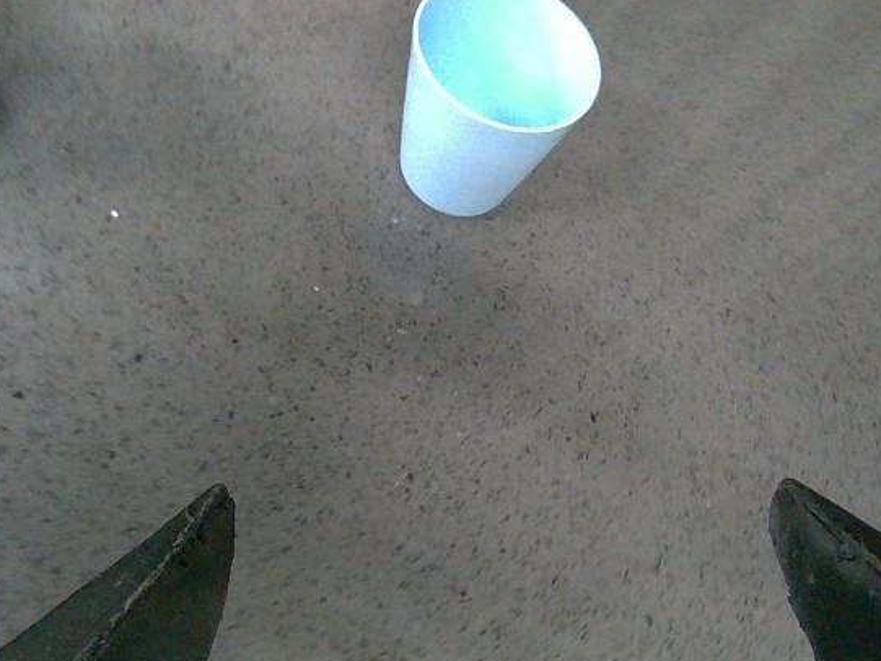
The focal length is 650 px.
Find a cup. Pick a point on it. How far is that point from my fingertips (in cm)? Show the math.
Where the fingertips would meet: pixel (497, 500), depth ≈ 10.0 cm
Cup: pixel (505, 69), depth ≈ 29.0 cm
Ahead = object depth - fingertip depth = 29.0 - 10.0 = 19.0 cm
Right of the fingertips ≈ 1.9 cm
Down from the fingertips ≈ -15.1 cm
Straight-line distance = sqrt(ahead^2 + right^2 + down^2) = sqrt(19.0^2 + 1.9^2 + (-15.1)^2) = 24.3 cm
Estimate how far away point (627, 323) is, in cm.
32.4
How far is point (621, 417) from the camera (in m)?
0.30
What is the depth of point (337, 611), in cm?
24.3
